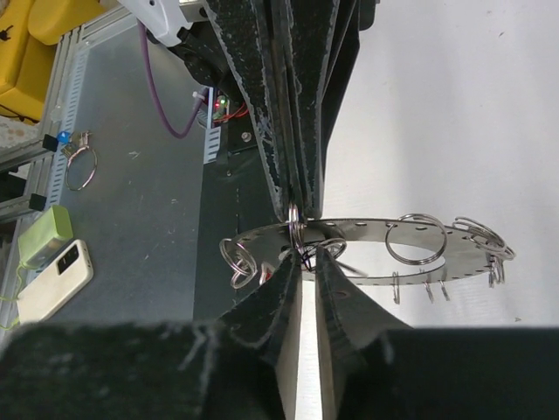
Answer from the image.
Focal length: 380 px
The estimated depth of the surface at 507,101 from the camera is thirty-seven centimetres.
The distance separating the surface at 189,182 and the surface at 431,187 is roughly thirty-four centimetres.
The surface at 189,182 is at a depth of fifty-seven centimetres.
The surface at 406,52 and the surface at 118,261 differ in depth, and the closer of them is the surface at 406,52.
